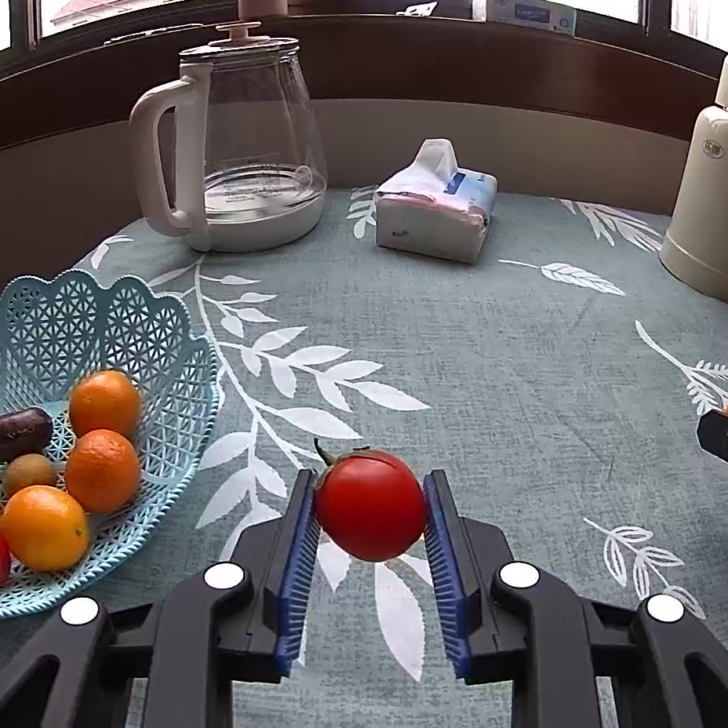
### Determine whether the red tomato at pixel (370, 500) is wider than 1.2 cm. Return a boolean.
True

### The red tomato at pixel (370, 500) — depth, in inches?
Roughly 4.1 in

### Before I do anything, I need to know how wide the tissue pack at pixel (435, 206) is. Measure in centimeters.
Roughly 10.1 cm

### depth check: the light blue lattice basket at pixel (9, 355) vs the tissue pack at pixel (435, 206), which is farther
The tissue pack

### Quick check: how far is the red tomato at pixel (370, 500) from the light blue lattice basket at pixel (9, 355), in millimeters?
Roughly 265 mm

